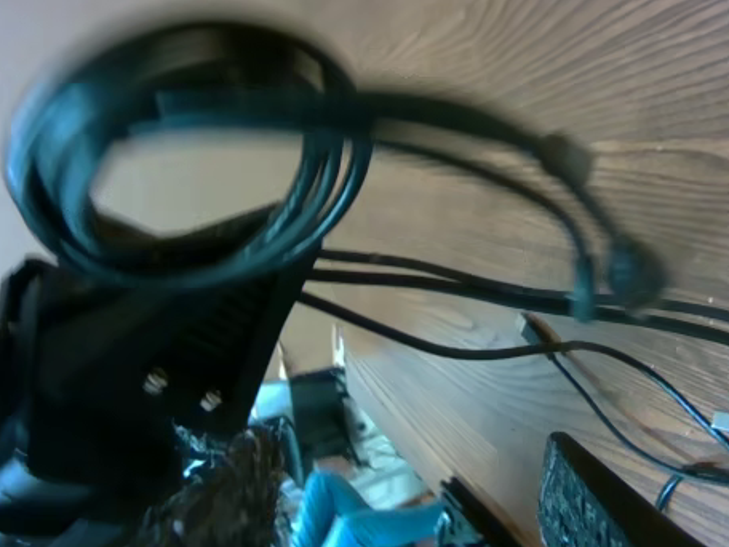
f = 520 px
Input: By what amount is point <536, 402> deeper than point <239, 279>? A rough figure will do.
Output: about 0.27 meters
Input: quick q: point <406, 192> under 0.3 meters from the cam? Reply YES or NO.
Output: NO
Input: Distance of point <601, 440> relative to point <266, 498>? A rough figure will do.
Output: about 0.34 meters
